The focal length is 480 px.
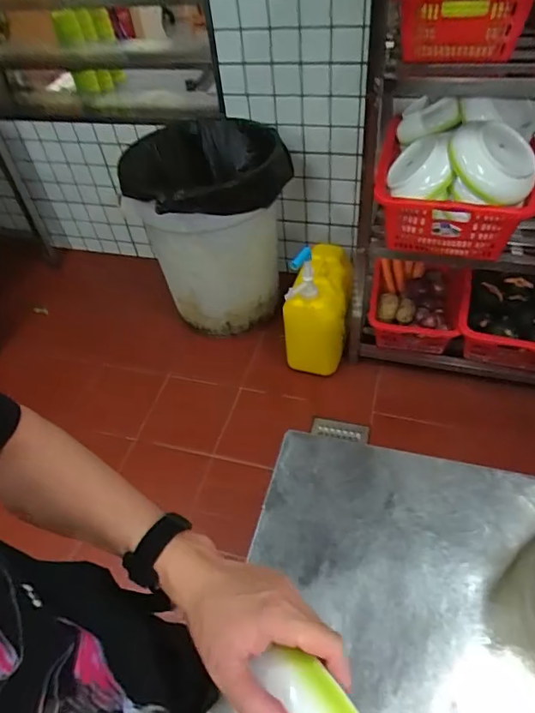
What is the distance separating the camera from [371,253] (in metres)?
1.379

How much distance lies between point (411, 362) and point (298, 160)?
0.798m

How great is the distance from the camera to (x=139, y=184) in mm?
1382

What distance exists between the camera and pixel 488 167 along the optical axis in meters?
1.124

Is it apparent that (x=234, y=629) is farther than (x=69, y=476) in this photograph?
No

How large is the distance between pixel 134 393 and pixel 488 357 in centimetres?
126.0

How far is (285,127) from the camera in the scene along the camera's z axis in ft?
4.996

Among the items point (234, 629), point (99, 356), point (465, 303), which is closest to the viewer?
point (234, 629)

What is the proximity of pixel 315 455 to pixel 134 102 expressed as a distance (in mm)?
1611

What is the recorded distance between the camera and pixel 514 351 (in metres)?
1.540

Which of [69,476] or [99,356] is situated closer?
[69,476]

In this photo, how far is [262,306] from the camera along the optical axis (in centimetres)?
177.5

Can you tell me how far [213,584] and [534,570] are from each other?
0.461 meters

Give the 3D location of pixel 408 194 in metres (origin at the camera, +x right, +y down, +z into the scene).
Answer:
(0.362, -0.414, 1.227)

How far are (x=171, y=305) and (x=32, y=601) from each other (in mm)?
1666

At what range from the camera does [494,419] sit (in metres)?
1.622

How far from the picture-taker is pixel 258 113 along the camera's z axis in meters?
1.501

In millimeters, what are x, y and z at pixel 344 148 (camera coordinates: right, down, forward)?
(252, -684, 1574)

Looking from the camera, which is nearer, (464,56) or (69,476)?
(69,476)

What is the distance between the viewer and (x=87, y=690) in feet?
1.157

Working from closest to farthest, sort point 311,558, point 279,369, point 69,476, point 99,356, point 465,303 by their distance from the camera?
point 69,476
point 311,558
point 465,303
point 279,369
point 99,356

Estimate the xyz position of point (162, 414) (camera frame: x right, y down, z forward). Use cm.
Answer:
(-37.8, 20.8, 172.3)

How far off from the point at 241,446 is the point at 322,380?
1.215 feet
